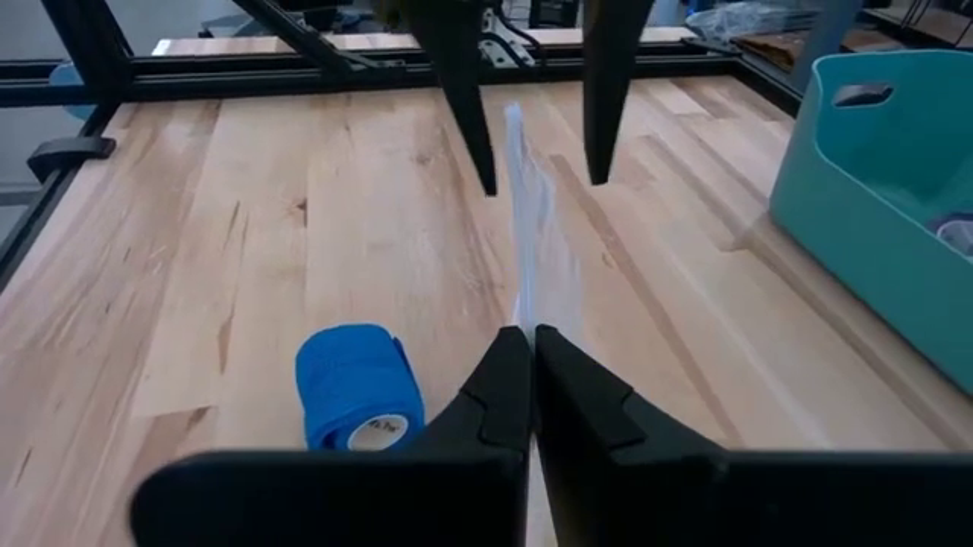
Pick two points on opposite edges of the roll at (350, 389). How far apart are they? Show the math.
Physical span ≈ 5.2 cm
Edge pixels: (302, 398), (414, 378)
Span in pixels = √((414 - 302)² + (398 - 378)²) = 114 px
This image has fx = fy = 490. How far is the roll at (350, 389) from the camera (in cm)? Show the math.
Depth = focal length · physical span / span in pixels = 490 · 5.2 / 114 = 22.4 cm
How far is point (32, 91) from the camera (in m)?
0.485
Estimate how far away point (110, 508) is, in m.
0.223
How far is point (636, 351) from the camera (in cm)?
30.6
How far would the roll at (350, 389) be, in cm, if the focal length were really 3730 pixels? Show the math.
Depth = focal length · physical span / span in pixels = 3730 · 5.2 / 114 = 170.1 cm
